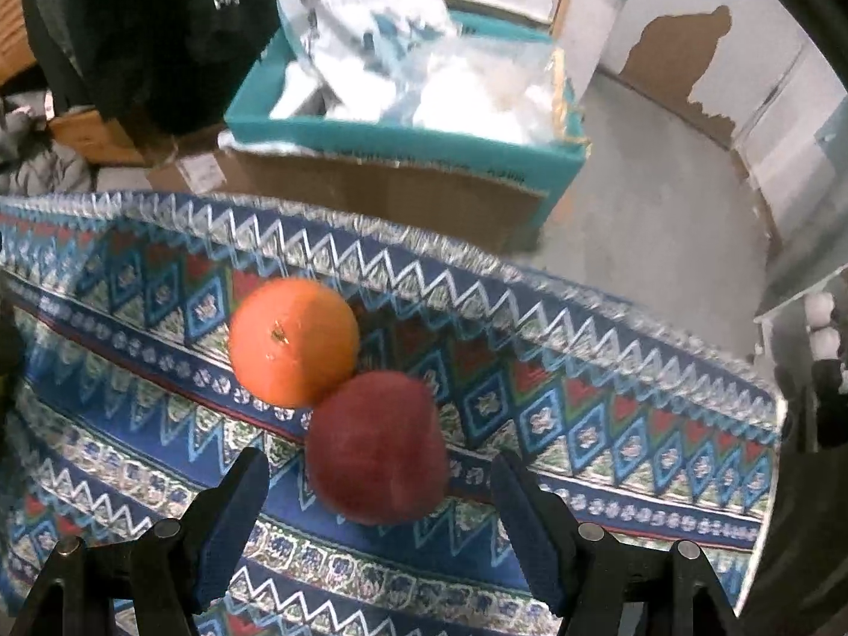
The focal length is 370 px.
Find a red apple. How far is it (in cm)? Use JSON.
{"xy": [375, 440], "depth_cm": 14.0}
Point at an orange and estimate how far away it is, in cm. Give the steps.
Position in the image: (295, 337)
Edges: (285, 407), (302, 279)
Size in pixels = √((302 - 285)² + (407 - 279)²) = 129 px
Physical size ≈ 6.1 cm
Depth = focal length × physical size / size in pixels = 370 × 6.1 / 129 = 17.5 cm
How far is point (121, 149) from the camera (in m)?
0.61
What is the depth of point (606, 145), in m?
0.74
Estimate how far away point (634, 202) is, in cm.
68.8
